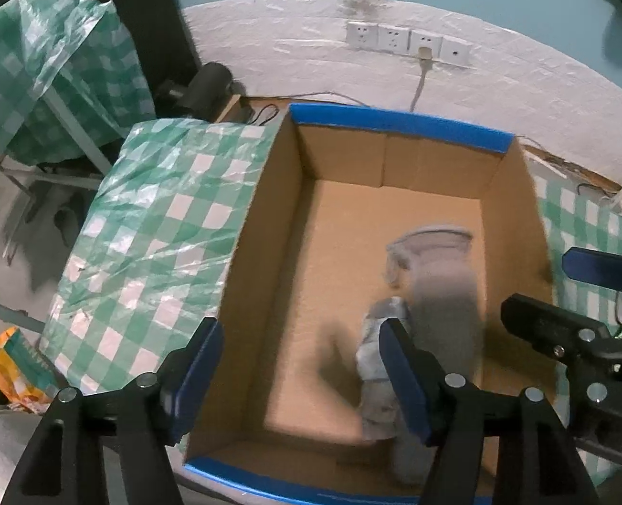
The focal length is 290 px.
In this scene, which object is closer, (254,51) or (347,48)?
(347,48)

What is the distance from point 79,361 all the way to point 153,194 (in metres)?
0.249

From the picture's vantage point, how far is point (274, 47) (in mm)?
714

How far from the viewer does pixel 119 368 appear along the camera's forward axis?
0.266 metres

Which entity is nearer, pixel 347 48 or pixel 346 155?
pixel 346 155

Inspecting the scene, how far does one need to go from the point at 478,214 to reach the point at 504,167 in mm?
77

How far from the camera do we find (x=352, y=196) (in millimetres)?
332

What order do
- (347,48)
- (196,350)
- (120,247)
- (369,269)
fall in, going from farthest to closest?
(347,48) → (120,247) → (369,269) → (196,350)

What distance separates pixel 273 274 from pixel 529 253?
0.232 meters

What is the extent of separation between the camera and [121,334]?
28.5cm

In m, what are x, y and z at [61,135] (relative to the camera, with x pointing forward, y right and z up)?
(0.362, -0.463, 0.216)

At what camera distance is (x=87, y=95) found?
32.0 centimetres

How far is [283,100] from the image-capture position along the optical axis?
905mm

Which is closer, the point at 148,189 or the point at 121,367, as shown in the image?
the point at 121,367

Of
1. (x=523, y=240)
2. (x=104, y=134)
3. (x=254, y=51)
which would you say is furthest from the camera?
(x=254, y=51)

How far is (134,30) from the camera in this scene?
0.492 metres

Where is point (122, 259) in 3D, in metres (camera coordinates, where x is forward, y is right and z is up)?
(0.322, -0.243, -0.011)

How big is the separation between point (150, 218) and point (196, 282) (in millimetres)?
120

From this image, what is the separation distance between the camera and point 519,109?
65.3 centimetres

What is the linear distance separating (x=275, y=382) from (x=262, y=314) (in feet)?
0.216

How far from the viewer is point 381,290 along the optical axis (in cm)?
28.7

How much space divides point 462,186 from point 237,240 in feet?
0.835

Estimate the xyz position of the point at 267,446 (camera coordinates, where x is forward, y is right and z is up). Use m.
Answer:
(0.220, -0.037, -0.175)
